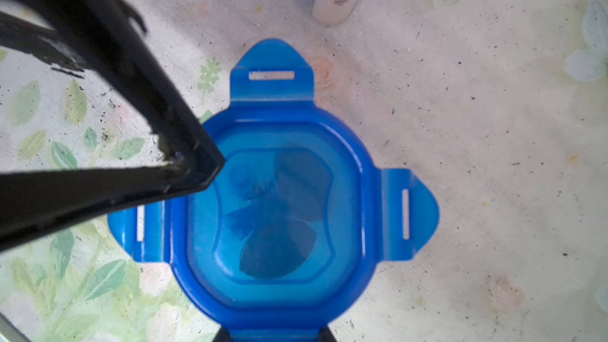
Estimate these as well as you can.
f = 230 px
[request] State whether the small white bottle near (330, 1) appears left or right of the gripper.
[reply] Right
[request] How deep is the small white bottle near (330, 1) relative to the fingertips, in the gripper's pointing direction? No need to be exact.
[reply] Approximately 21 centimeters
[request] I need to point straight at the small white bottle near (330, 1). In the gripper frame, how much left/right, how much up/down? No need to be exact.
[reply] 5 centimeters right, then 15 centimeters up
